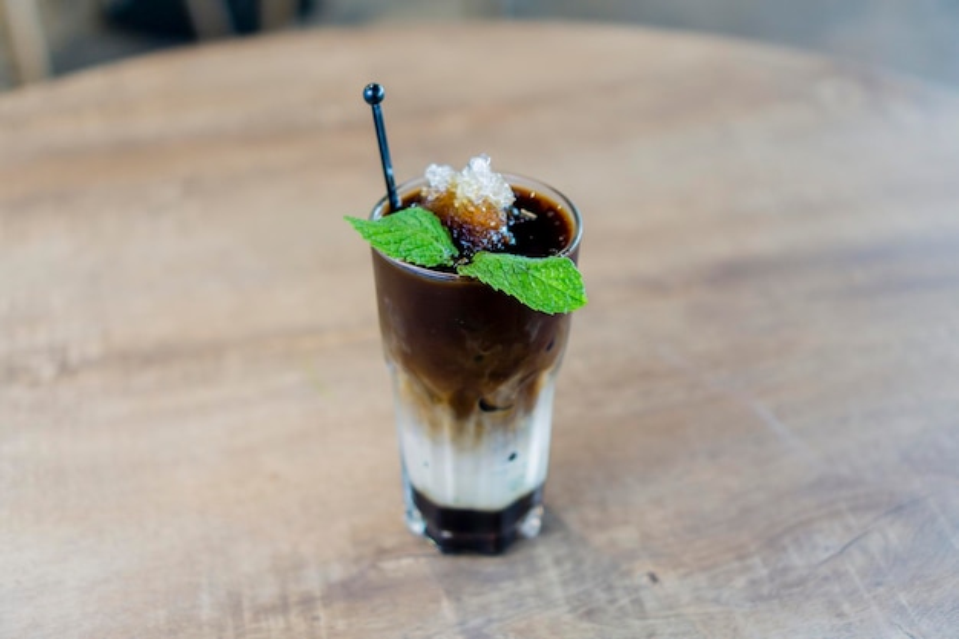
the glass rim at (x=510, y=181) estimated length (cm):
8.4
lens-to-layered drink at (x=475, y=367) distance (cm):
54.8
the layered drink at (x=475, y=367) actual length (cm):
15.6
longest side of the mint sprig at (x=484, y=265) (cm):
9.2
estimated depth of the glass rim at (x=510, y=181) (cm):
58.3
